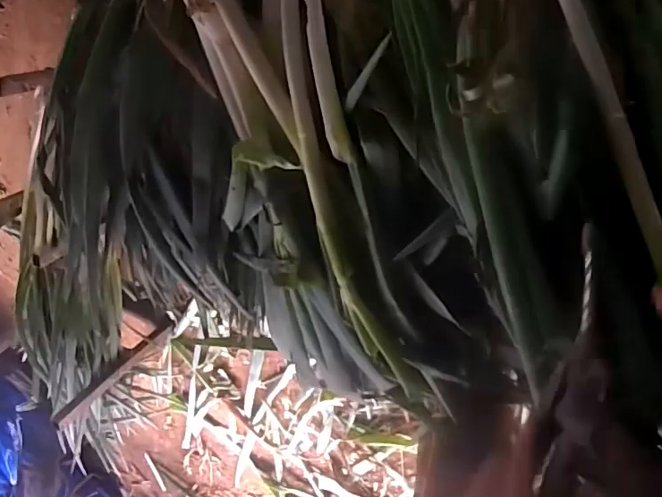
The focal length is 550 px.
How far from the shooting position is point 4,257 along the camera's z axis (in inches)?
67.21

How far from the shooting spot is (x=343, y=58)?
54.4 centimetres

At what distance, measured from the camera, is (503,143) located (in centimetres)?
46.2

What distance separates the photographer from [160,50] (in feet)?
2.05

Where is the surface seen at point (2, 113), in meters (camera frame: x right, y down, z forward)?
(-1.094, -0.422, 1.501)

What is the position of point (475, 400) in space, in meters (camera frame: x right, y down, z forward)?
(0.194, 0.211, 0.724)

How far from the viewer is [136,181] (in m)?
0.70

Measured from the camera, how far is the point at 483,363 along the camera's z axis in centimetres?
68.7

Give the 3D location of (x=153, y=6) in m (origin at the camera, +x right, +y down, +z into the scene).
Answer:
(-0.230, -0.282, 0.594)

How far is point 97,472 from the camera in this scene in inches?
71.48

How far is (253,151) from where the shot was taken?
60.8 centimetres

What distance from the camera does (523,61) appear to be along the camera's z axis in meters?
0.44
